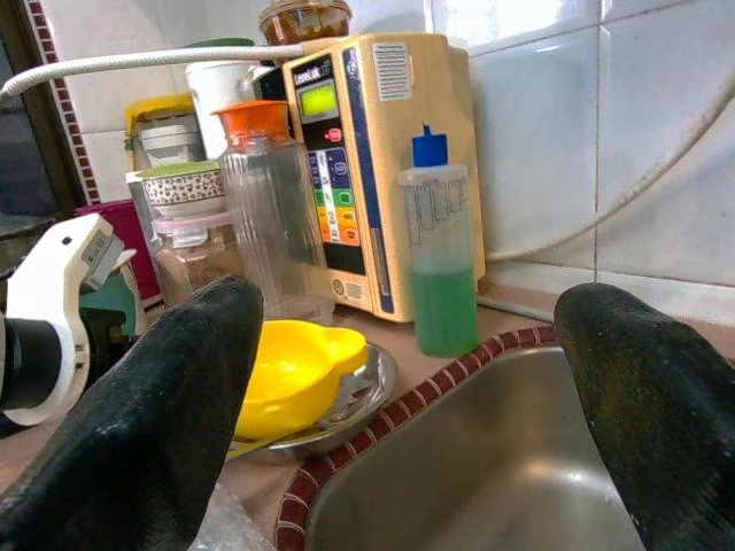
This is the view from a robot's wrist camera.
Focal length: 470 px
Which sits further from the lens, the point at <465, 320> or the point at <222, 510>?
The point at <465, 320>
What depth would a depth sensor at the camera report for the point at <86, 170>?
0.839 m
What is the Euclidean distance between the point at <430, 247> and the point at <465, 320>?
0.078 m
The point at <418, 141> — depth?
0.394 m
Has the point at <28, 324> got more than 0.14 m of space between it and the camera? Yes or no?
Yes
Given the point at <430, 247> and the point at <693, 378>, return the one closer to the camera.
The point at <693, 378>
